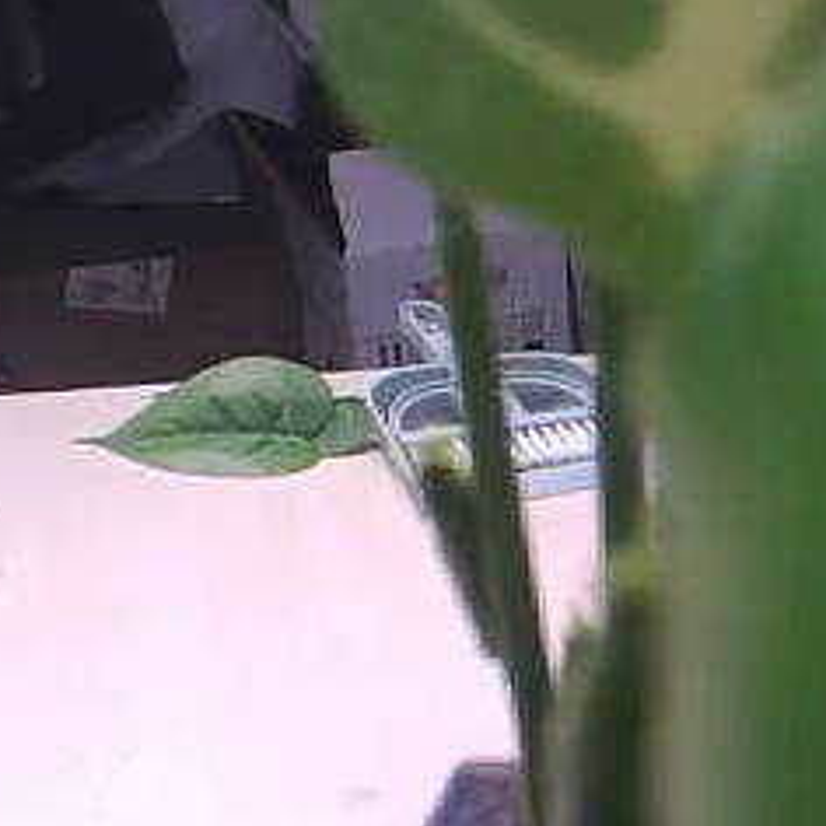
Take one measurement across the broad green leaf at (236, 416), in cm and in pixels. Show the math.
Physical size ≈ 8.8 cm
Endpoints: (134, 416), (337, 416)
Size in pixels = 337 - 134 = 203 px
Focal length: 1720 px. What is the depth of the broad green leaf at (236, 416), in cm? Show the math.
Distance from the camera = focal length · physical size / size in pixels = 1720 · 8.8 / 203 = 74.6 cm
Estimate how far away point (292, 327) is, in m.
2.000
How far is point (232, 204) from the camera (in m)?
2.094
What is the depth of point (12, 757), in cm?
48.8
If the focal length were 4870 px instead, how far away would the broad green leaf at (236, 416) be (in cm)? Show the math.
Distance from the camera = focal length · physical size / size in pixels = 4870 · 8.8 / 203 = 211.1 cm
